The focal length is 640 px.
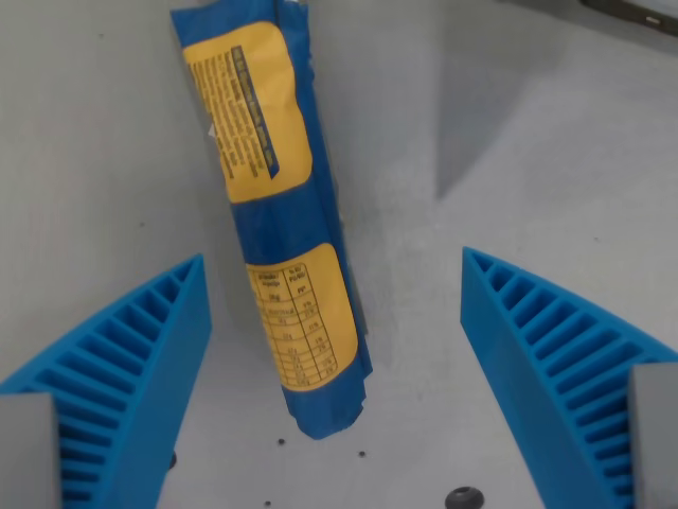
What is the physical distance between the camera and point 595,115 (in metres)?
0.216

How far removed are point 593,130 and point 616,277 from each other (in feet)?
0.195

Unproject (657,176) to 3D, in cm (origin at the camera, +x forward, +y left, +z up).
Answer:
(22.6, -11.1, 3.0)

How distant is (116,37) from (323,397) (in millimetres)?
137

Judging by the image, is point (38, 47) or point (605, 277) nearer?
point (38, 47)

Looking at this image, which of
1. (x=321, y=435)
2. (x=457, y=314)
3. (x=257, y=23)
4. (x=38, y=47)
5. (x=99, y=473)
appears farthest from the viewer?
(x=457, y=314)

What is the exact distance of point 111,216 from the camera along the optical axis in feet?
0.756

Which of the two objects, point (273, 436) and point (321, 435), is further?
point (273, 436)

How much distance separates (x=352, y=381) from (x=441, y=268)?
54mm

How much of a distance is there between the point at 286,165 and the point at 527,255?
0.101 metres

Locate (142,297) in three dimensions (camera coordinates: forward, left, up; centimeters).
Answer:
(12.5, 3.9, -0.7)

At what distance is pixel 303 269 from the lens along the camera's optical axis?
20.7 centimetres

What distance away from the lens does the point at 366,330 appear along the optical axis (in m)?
0.255

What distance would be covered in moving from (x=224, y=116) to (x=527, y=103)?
0.328ft

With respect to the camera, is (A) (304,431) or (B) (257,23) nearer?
(B) (257,23)

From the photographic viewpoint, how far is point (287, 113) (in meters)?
0.189

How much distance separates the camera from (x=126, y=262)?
0.783ft

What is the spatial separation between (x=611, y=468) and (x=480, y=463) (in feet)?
0.674

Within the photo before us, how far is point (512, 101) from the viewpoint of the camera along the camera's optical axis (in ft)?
0.702

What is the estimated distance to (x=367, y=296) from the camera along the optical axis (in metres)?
0.247

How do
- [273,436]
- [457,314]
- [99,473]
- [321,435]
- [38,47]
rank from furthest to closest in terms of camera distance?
1. [273,436]
2. [457,314]
3. [321,435]
4. [38,47]
5. [99,473]

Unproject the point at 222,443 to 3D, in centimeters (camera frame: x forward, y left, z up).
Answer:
(27.8, 5.1, -7.9)

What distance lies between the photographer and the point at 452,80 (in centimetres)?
21.0
